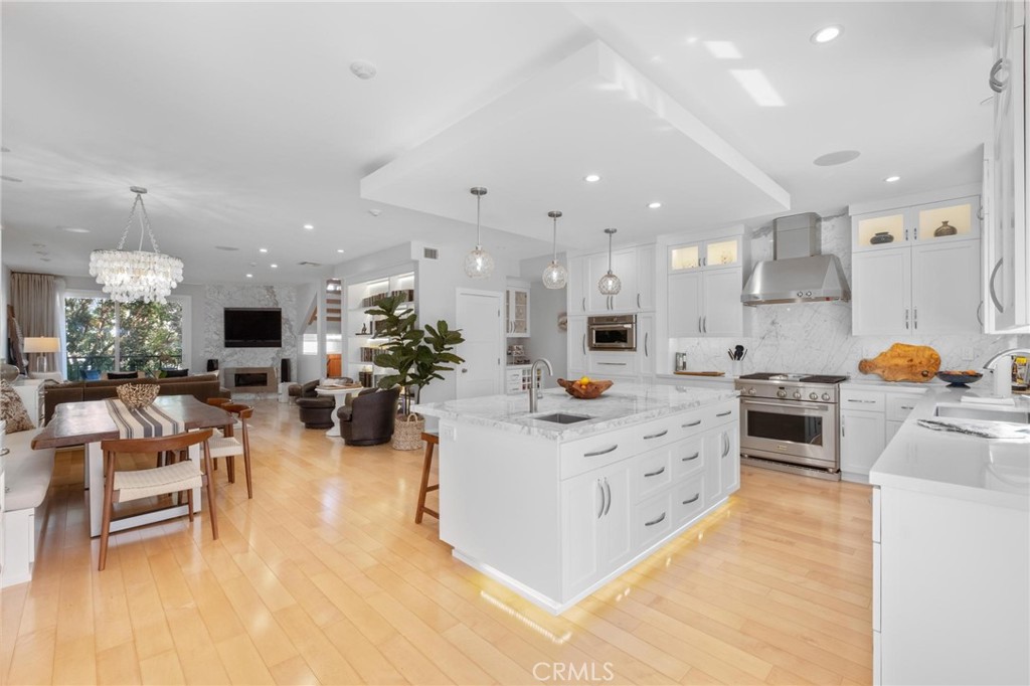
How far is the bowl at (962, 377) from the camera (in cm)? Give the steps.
Opposite edges: (936, 376), (983, 376)
Physical size ~ 40.3 cm
Size in pixels = 983 - 936 = 47 px
Focal length ~ 430 px
Distance = focal length * physical size / size in pixels = 430 * 40.3 / 47 = 368.7 cm
